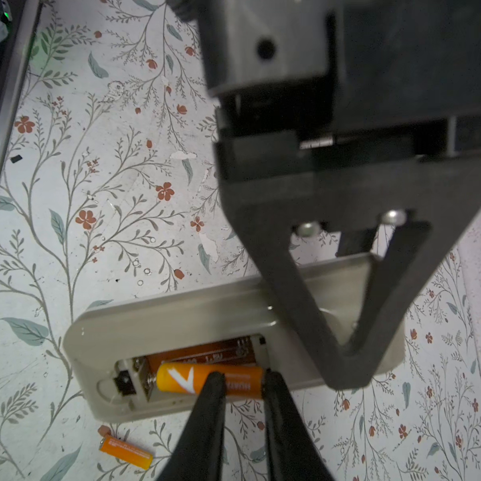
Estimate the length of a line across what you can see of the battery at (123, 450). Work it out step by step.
True span: about 4.4 cm
Edge pixels: (101, 441), (151, 463)
Span in the image = sqrt((151 - 101)^2 + (463 - 441)^2) = 55 px
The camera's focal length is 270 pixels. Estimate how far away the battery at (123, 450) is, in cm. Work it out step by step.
Depth = focal length * true span / span in the image = 270 * 4.4 / 55 = 21.6 cm
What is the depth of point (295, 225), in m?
0.07
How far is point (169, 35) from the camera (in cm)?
32.8
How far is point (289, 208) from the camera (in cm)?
6.2
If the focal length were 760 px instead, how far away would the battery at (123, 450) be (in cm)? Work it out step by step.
Depth = focal length * true span / span in the image = 760 * 4.4 / 55 = 60.8 cm
